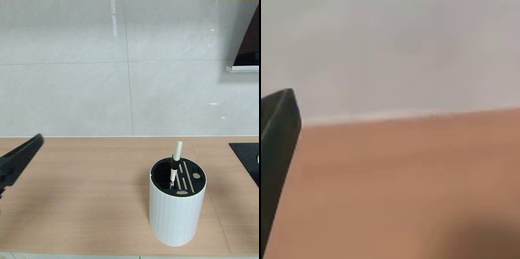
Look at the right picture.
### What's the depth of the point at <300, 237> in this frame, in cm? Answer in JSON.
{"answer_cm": 61.2}

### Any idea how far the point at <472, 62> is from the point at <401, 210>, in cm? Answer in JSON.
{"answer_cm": 33.2}

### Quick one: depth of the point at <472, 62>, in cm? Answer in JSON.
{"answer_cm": 85.9}

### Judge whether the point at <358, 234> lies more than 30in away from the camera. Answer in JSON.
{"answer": false}

